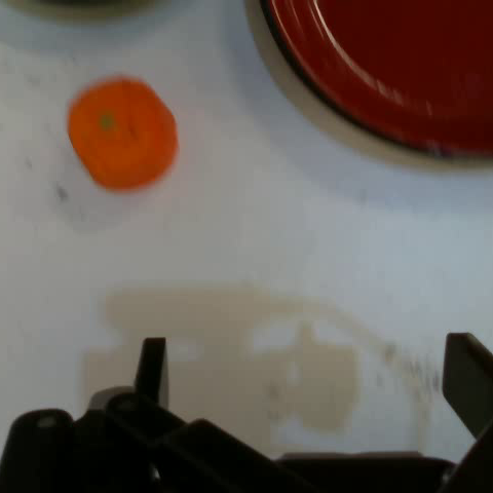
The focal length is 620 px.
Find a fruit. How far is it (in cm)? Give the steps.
Position in the image: (122, 135)
Endpoints: (78, 156), (169, 111)
Size in the image = sqrt((169 - 78)^2 + (156 - 111)^2) = 102 px
Actual size: about 5.7 cm
Depth = focal length * actual size / size in the image = 620 * 5.7 / 102 = 34.6 cm
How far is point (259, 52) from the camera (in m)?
0.380
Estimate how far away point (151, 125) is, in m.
0.340
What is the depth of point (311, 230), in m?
0.372
